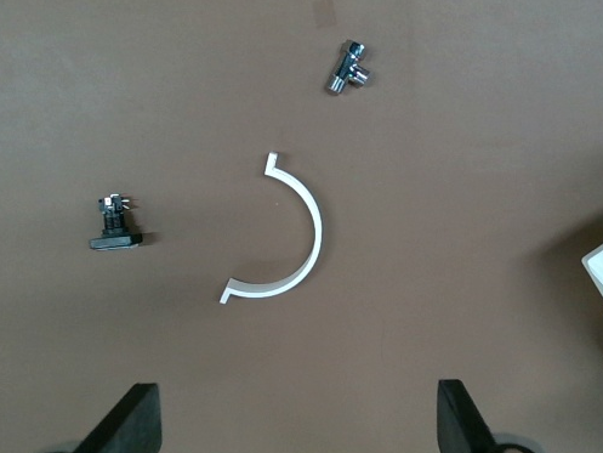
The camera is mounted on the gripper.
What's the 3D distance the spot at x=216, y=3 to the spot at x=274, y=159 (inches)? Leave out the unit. 7.3
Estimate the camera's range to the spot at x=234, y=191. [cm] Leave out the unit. 57.3
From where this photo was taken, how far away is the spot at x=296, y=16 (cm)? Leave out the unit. 52.1
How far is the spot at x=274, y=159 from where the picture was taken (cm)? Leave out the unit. 55.1
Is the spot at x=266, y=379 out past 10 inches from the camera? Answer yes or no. Yes.
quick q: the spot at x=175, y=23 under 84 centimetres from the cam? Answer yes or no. Yes.
